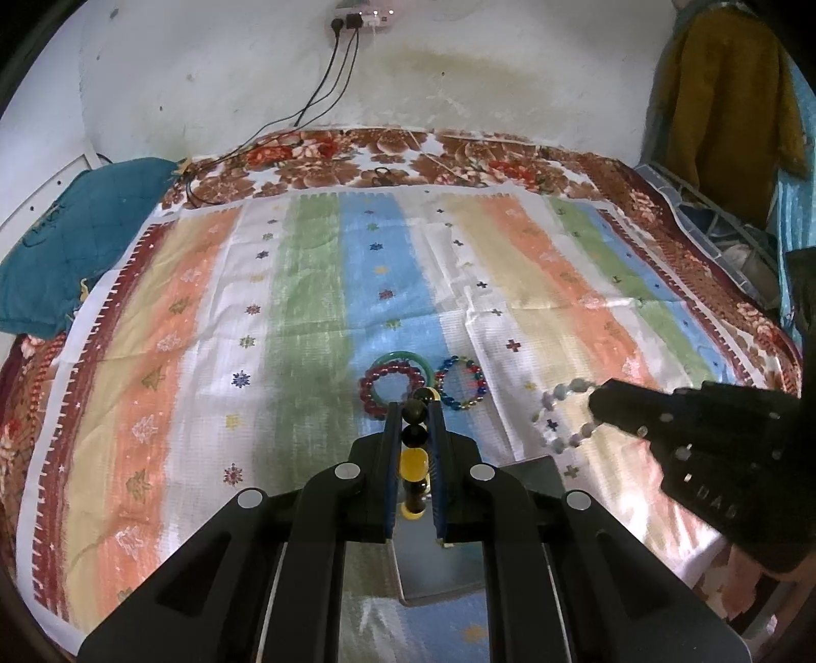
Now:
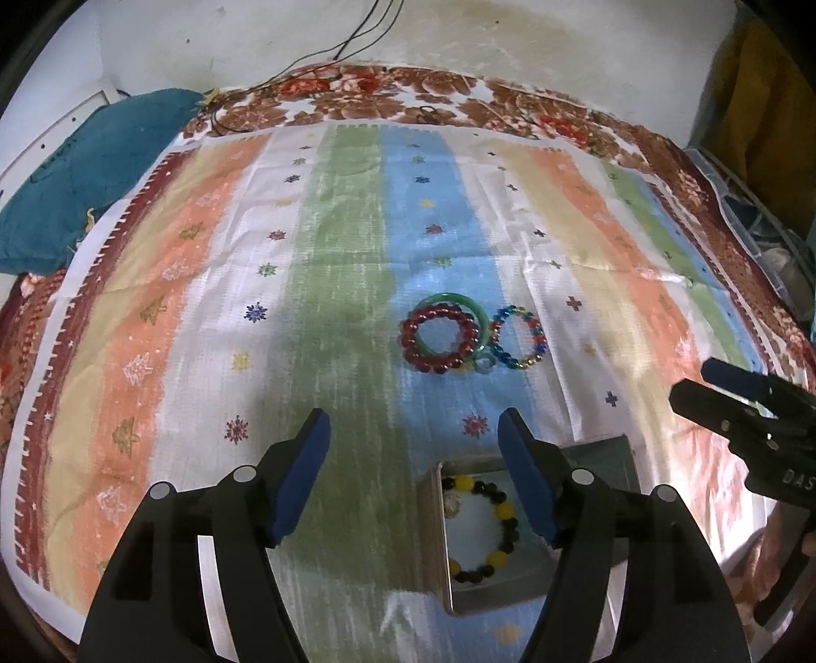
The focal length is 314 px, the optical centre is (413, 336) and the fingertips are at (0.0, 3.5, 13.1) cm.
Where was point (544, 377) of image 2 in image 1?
[486, 414]
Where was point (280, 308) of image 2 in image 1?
[261, 375]
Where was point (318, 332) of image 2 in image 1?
[293, 394]
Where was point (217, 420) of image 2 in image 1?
[217, 469]
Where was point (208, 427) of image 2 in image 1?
[210, 475]
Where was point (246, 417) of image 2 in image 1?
[240, 465]
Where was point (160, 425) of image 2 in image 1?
[169, 475]
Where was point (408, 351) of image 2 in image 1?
[366, 404]
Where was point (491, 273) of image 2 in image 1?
[436, 329]
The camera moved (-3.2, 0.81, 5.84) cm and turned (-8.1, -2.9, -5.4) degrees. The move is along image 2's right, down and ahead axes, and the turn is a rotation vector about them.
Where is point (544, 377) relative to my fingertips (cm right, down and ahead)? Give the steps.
Same point in image 1: (486, 414)
Lens distortion: too large to triangulate
Estimated depth ≈ 26.8 cm
Right of the camera ≈ 12.0 cm
Down from the camera ≈ 3.7 cm
From the fingertips = (right, down, depth) - fingertips = (12.0, 3.7, 26.8) - (0.0, 3.5, 13.1) = (12.0, 0.2, 13.7) cm
Would closing now pinch that exact spot? no
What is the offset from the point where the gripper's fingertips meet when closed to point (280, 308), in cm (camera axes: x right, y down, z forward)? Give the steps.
Same point in image 1: (261, 375)
Lens distortion: small
Corrected for the turn = (261, 375) rotated by (8.1, 2.9, 5.4) degrees = (280, 317)
Shift in y = 317 - 308 = 9 px, too small to triangulate
Estimated depth ≈ 27.8 cm
Right of the camera ≈ -12.6 cm
Down from the camera ≈ -2.7 cm
From the fingertips = (right, down, depth) - fingertips = (-12.6, -2.7, 27.8) - (0.0, 3.5, 13.1) = (-12.6, -6.2, 14.7) cm
Would closing now pinch that exact spot? no
